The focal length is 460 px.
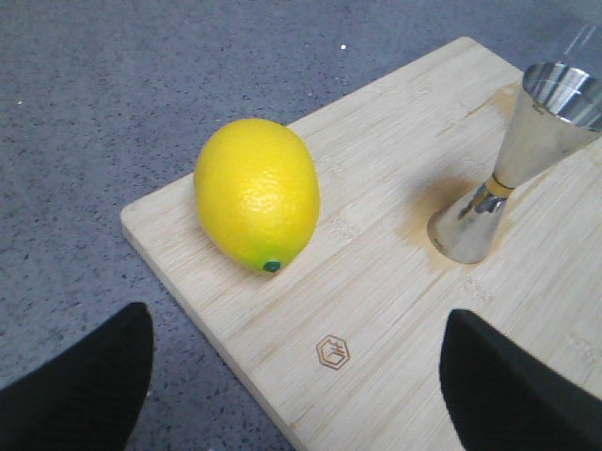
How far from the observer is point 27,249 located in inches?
10.10

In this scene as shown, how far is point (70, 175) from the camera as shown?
29.2 centimetres

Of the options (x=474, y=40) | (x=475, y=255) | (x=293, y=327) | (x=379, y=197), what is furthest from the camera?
(x=474, y=40)

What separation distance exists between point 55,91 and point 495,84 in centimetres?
35.9

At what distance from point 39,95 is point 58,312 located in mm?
171

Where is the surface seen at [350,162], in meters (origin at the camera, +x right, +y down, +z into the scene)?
(0.034, -0.031, 0.323)

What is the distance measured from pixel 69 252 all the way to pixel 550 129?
25.2 centimetres

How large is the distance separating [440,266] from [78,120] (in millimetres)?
259

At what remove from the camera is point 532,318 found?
275mm

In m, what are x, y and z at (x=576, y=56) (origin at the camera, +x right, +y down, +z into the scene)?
(0.302, -0.165, 0.516)

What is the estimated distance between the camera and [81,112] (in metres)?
0.327

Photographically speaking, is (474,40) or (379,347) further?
(474,40)

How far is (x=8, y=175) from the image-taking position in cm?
28.4

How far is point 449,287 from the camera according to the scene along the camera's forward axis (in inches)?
10.86

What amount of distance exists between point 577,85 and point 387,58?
9.58 inches

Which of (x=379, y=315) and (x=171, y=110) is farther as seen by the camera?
(x=171, y=110)

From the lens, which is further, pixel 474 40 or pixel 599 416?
pixel 474 40

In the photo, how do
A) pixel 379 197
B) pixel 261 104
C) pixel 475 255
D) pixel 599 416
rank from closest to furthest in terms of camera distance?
pixel 599 416, pixel 475 255, pixel 379 197, pixel 261 104

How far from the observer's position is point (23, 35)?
0.365 meters

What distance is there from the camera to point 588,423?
0.230 ft

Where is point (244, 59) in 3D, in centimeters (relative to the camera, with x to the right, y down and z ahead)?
(-5.0, -12.7, 40.1)

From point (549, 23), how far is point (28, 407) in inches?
25.15

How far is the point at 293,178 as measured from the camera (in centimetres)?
22.1
